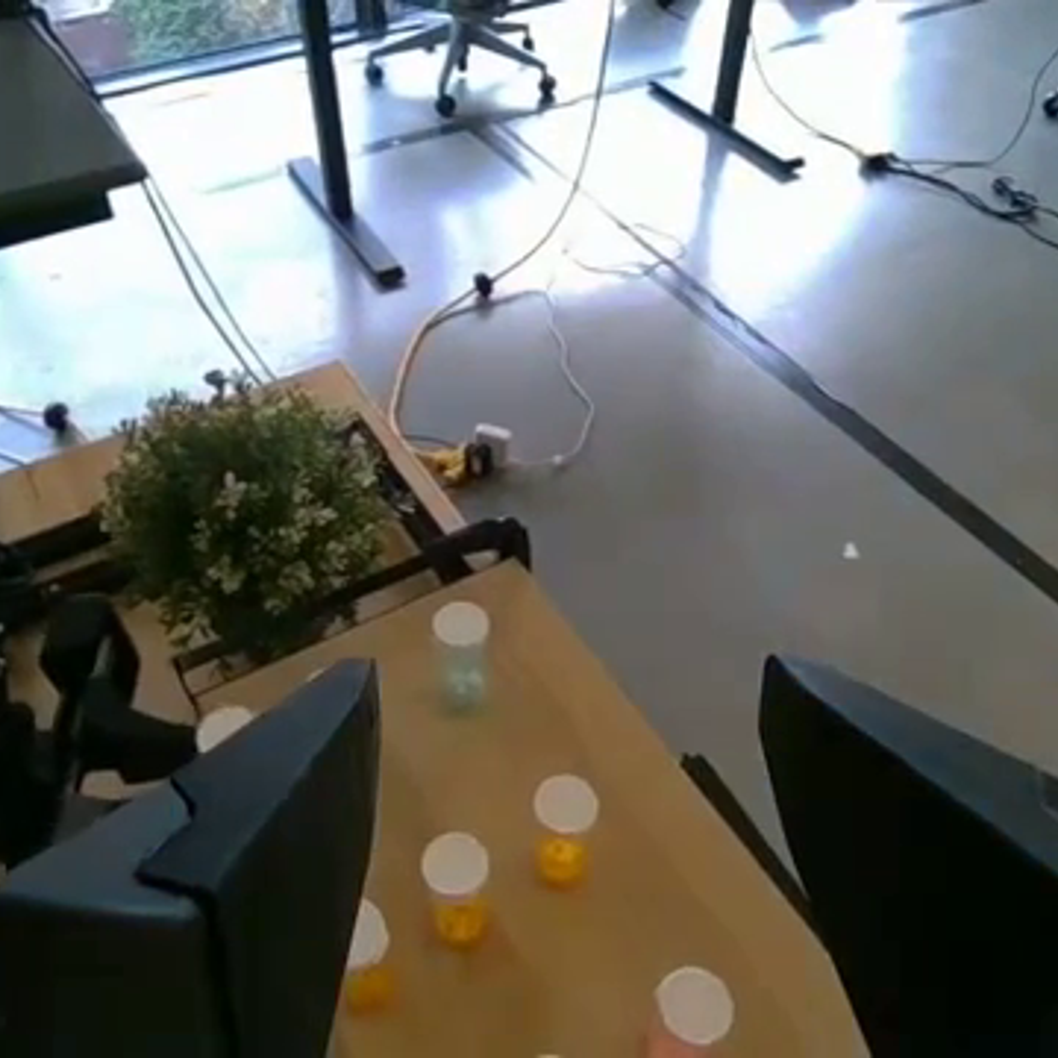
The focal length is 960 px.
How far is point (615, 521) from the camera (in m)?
1.973
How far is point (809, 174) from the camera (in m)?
2.988
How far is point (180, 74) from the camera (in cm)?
347.4
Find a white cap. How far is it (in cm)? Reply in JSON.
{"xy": [695, 997], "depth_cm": 34.2}
